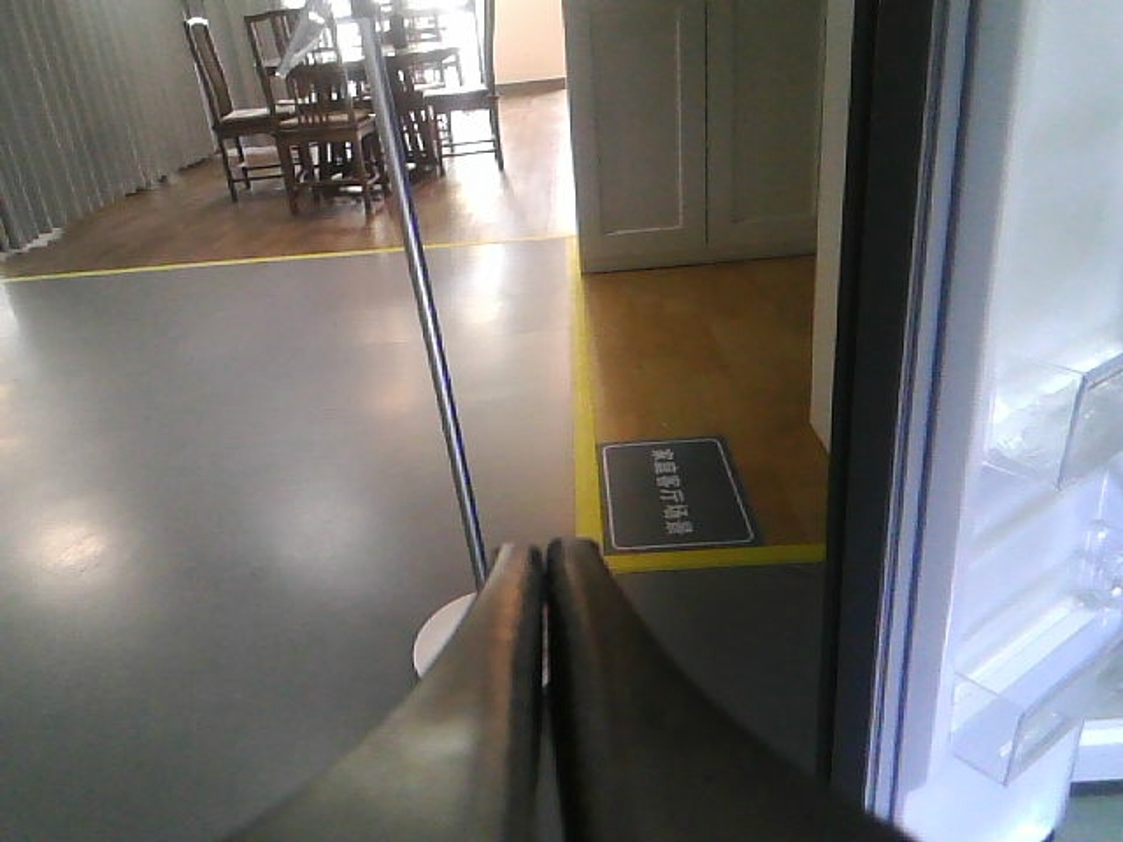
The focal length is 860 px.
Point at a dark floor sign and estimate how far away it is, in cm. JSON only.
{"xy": [672, 492], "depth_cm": 185.7}
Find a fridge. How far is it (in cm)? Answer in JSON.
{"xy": [976, 648], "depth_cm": 70.2}
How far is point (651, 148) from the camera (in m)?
3.074
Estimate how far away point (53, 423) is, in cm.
255.8
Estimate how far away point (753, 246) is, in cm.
319.6
